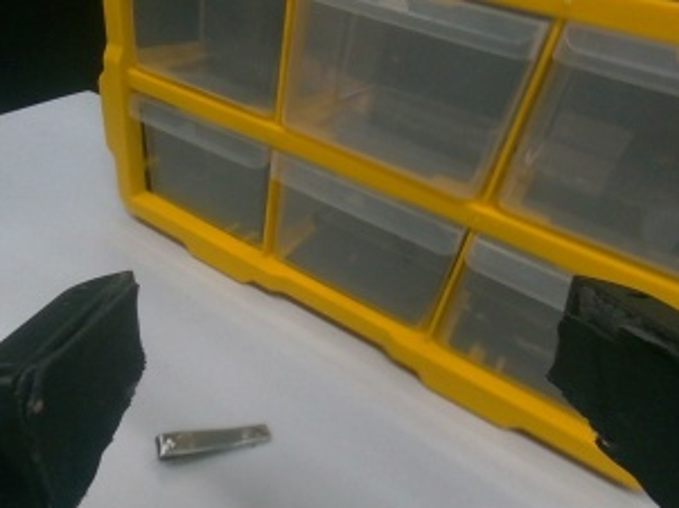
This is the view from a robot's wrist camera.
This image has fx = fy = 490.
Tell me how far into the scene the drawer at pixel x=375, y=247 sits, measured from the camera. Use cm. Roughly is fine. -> 28
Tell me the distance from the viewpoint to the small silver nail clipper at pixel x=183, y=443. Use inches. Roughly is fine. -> 9
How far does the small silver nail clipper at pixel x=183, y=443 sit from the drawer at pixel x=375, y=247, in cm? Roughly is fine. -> 15
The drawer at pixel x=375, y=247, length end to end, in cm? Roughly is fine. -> 11
